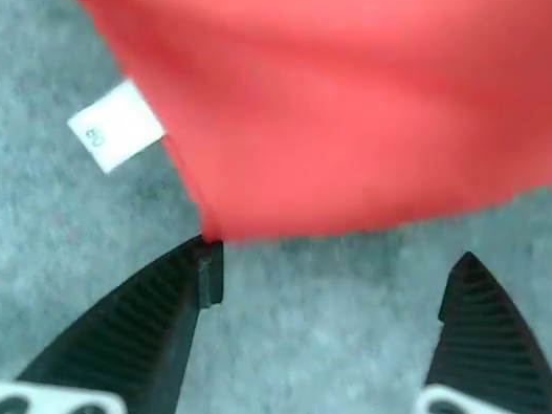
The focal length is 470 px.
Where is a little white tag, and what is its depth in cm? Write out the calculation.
Position in the image: (116, 125)
Opposite edges: (86, 148), (148, 105)
Size in the image = √((148 − 86)² + (148 − 105)²) = 75 px
Real size ≈ 2.2 cm
Distance = focal length × real size / size in the image = 470 × 2.2 / 75 = 13.8 cm
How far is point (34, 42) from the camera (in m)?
0.13
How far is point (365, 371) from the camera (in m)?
0.17
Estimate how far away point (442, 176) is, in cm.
14.0
